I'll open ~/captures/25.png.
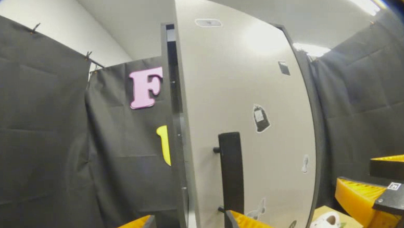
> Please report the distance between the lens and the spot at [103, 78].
46.9 in
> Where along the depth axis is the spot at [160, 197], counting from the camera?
35.8 in
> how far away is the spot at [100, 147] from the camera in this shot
38.1 in
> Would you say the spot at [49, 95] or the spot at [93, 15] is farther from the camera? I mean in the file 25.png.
The spot at [93, 15]
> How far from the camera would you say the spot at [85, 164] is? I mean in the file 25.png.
34.3 in
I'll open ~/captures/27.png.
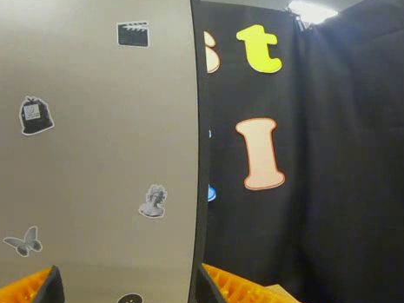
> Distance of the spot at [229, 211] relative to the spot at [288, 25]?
46.0 in
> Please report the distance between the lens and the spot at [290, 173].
43.7 in
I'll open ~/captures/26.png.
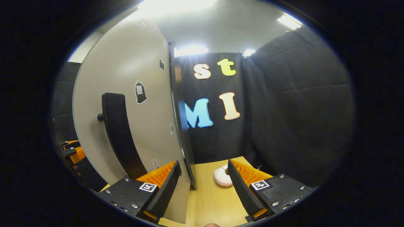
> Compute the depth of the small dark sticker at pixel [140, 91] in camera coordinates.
6.9 in
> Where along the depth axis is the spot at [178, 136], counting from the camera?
15.6 in
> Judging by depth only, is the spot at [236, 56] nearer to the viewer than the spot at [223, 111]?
No
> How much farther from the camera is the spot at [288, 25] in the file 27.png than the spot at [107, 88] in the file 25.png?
8.5 in
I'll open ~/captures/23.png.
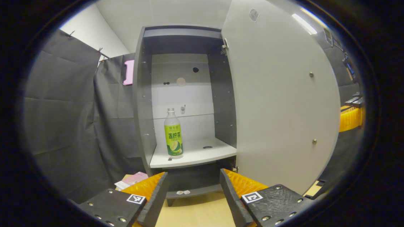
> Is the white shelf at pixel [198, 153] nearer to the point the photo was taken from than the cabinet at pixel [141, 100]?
No
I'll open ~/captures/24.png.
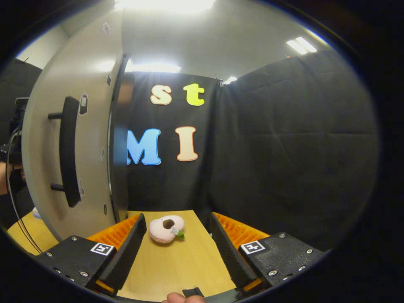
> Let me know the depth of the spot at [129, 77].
18.3 in
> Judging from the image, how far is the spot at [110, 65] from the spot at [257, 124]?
35.3 in
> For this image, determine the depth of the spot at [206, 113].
47.5 in
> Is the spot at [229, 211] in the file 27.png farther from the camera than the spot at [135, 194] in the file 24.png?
Yes
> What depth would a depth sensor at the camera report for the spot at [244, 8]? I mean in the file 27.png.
53.1 in
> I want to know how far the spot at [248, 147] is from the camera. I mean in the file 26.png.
37.4 in
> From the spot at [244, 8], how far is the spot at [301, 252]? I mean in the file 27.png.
54.4 in
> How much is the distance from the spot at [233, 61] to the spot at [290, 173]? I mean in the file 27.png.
23.6 in
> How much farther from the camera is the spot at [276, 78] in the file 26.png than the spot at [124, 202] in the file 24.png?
6.0 in
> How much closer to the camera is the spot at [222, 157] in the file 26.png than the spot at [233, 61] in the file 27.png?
10.7 in
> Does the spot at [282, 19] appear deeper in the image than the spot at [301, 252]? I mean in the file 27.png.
Yes
